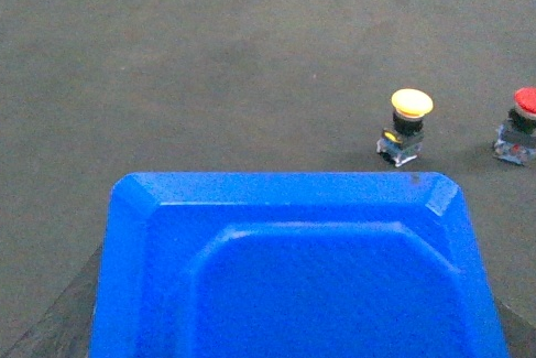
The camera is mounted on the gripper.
Input: Compared with the blue bin seen at (236, 269), is the red-capped push button seen at (534, 100) farther from the camera or closer to it?
Output: farther
Input: Find the red-capped push button seen at (534, 100) in the image. Is the yellow-capped push button seen at (412, 104) to the right or left of it?
Output: left
Input: vertically in the picture, does the yellow-capped push button seen at (412, 104) go down or up to reach the blue bin seen at (236, 269)?
Output: down
